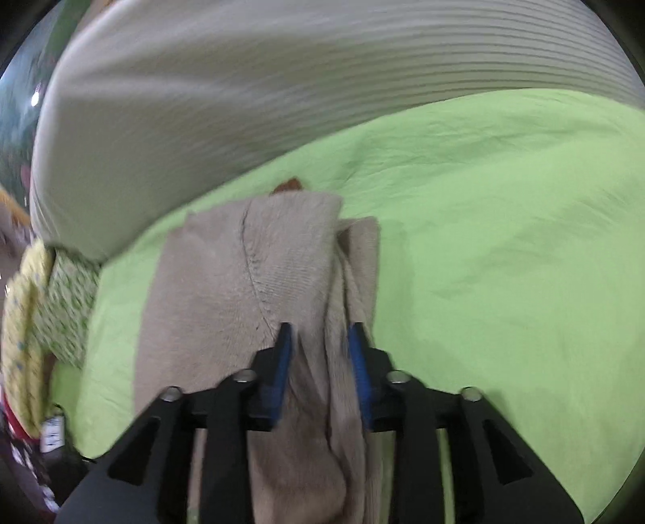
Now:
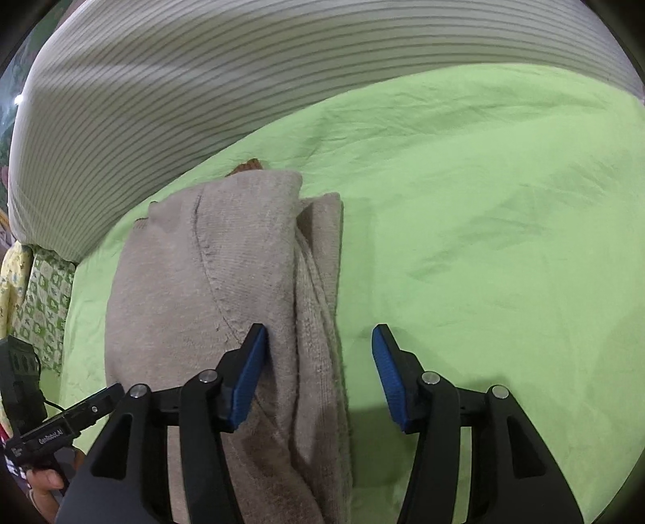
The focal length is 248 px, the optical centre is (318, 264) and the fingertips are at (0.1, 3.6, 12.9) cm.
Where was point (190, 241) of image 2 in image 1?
[235, 249]
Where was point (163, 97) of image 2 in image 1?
[203, 112]
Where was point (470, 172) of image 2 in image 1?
[493, 203]
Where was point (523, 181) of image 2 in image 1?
[539, 213]
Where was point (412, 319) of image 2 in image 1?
[437, 333]
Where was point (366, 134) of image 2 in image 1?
[401, 161]
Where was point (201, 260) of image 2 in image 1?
[247, 266]
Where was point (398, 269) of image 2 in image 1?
[428, 289]
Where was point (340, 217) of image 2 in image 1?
[377, 239]
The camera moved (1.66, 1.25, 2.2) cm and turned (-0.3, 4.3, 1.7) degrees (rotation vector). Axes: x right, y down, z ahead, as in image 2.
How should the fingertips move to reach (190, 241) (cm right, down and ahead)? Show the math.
Match in image 1: (235, 249)
Lens distortion: too large to triangulate
Estimated depth ≈ 16.4 cm
Right of the camera ≈ -9.4 cm
Down from the camera ≈ -1.7 cm
Offset = (right, down, depth) - fingertips = (-9.4, -1.7, 16.4) - (0.1, 3.6, 12.9) = (-9.5, -5.3, 3.5) cm
Is that point where the fingertips would close? no
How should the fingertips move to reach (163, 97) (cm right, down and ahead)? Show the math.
Match in image 1: (203, 112)
Lens distortion: too large to triangulate
Estimated depth ≈ 17.5 cm
Right of the camera ≈ -16.1 cm
Down from the camera ≈ -17.3 cm
Offset = (right, down, depth) - fingertips = (-16.1, -17.3, 17.5) - (0.1, 3.6, 12.9) = (-16.2, -20.9, 4.6) cm
Is that point where the fingertips would close? no
